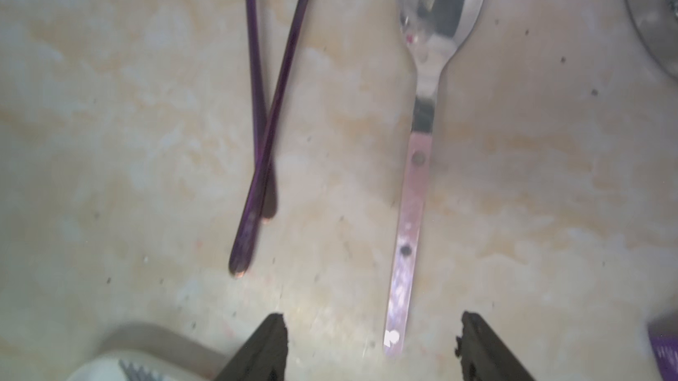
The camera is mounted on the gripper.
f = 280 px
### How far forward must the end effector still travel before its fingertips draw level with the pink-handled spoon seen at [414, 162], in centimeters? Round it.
7cm forward.

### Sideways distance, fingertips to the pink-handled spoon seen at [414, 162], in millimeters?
Something like 13mm right.

